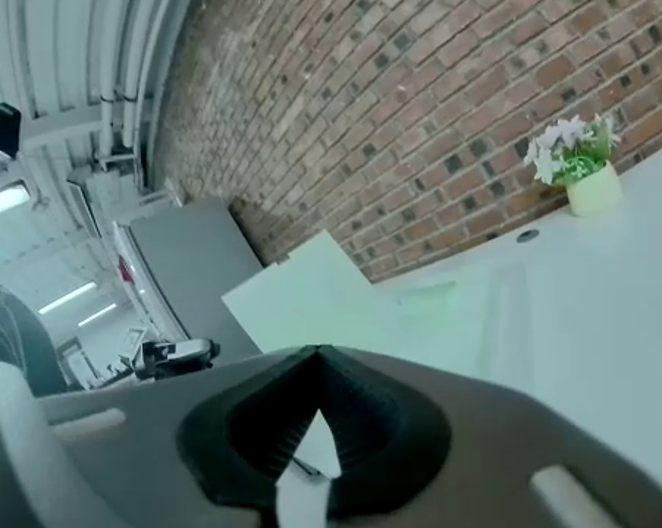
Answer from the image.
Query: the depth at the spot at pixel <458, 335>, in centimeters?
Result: 36.3
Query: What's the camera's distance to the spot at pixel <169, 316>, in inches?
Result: 30.0
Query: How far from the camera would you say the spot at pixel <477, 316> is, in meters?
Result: 0.365
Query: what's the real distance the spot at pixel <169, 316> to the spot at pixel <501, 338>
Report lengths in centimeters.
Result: 101.5
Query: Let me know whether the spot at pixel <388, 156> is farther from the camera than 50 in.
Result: No
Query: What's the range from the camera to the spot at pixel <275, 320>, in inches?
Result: 16.5
